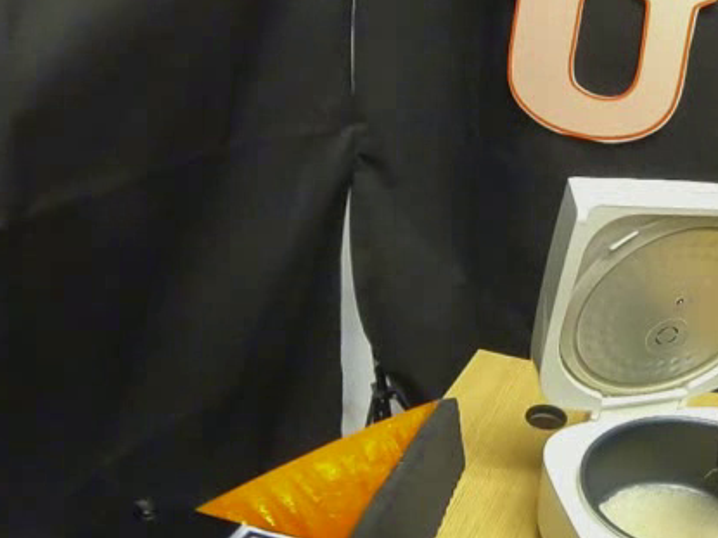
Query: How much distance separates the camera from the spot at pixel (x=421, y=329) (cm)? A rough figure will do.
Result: approx. 109 cm
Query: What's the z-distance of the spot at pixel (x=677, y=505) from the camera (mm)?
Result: approx. 435 mm
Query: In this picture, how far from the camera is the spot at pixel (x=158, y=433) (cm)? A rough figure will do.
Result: approx. 76 cm
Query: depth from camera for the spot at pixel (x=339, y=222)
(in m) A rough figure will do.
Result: approx. 1.02 m
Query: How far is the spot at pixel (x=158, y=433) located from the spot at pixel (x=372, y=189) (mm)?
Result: approx. 603 mm
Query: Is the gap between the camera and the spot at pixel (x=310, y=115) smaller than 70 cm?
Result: no
